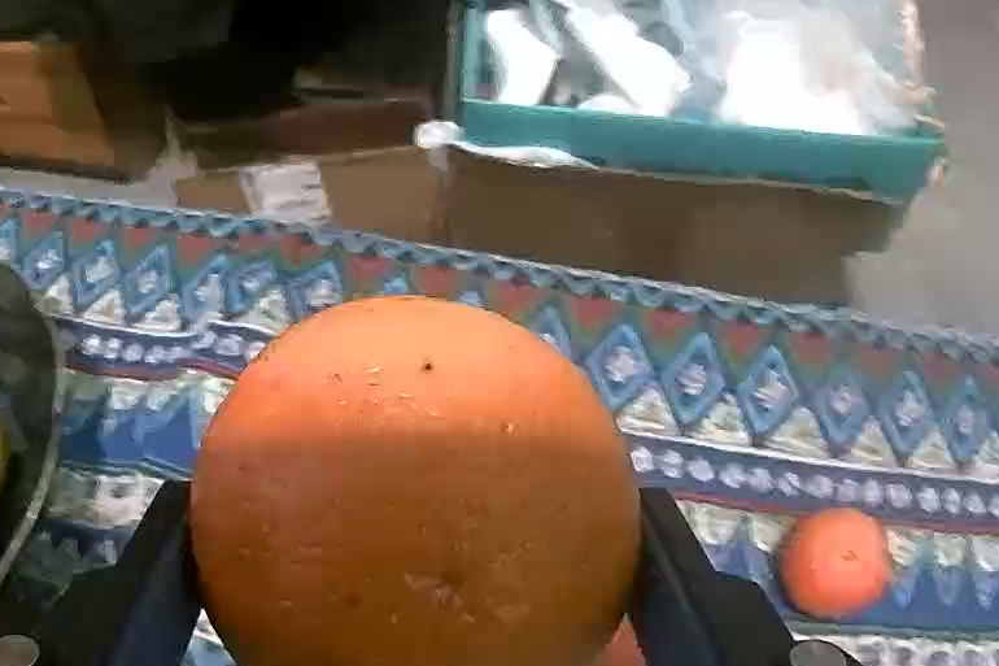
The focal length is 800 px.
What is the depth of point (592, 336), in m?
0.36
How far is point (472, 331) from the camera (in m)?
0.10
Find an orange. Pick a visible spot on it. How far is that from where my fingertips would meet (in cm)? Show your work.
Where the fingertips would meet: at (419, 521), depth ≈ 12.9 cm
Orange: at (415, 512), depth ≈ 9.0 cm
Ahead = object depth - fingertip depth = 9.0 - 12.9 = -3.9 cm
Right of the fingertips ≈ -0.1 cm
Down from the fingertips ≈ -1.2 cm
Total distance = √(ahead² + right² + down²) = √((-3.9)² + (-0.1)² + (-1.2)²) = 4.1 cm
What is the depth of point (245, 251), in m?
0.40
